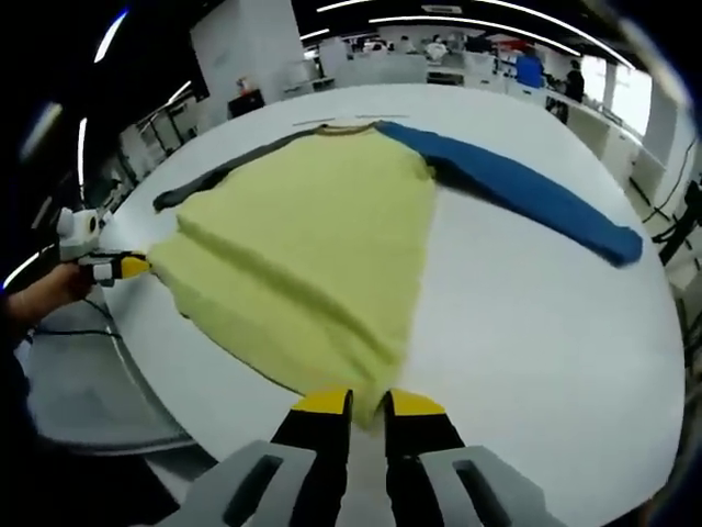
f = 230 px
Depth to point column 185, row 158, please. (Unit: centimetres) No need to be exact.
66 cm.
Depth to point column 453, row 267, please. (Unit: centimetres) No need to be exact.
16 cm.
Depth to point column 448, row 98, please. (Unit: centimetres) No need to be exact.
46 cm.
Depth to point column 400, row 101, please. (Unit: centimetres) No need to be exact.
46 cm.
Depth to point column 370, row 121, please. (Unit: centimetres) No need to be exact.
37 cm.
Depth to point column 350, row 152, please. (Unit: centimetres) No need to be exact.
26 cm.
